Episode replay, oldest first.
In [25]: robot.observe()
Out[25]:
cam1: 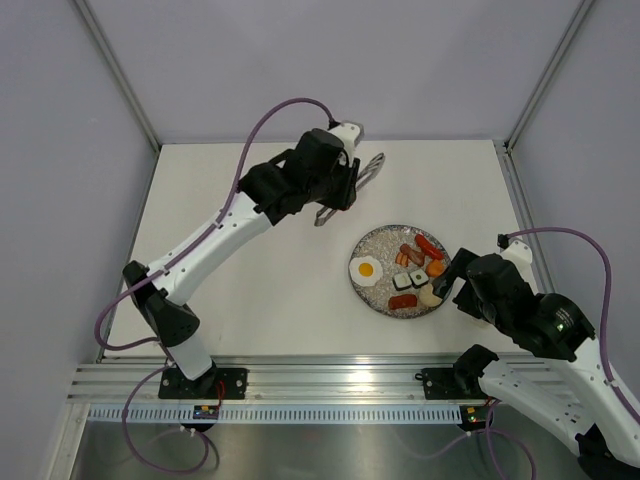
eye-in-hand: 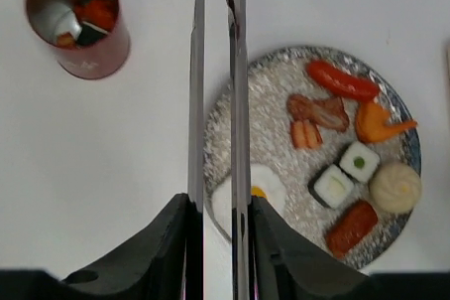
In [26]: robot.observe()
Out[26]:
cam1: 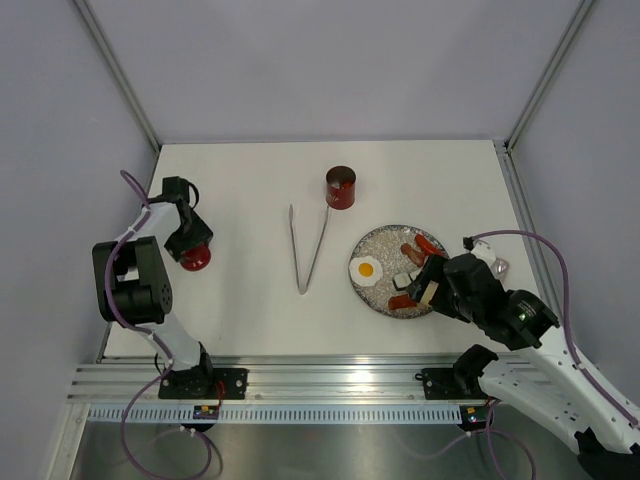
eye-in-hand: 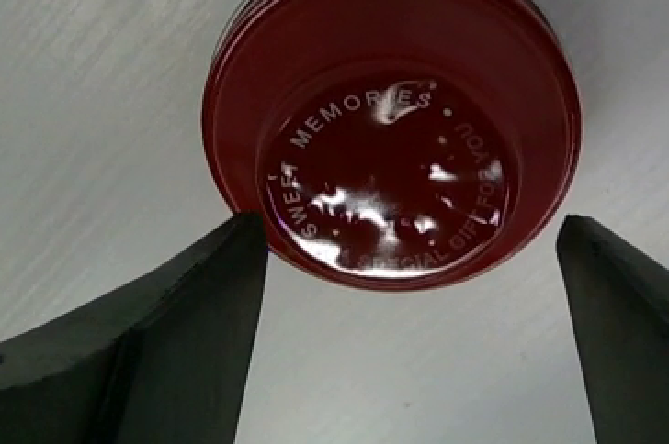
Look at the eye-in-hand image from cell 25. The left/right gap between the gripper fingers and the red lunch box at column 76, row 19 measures 0.169 meters to the left.
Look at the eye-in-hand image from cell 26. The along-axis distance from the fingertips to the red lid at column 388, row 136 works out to 0.010 meters.
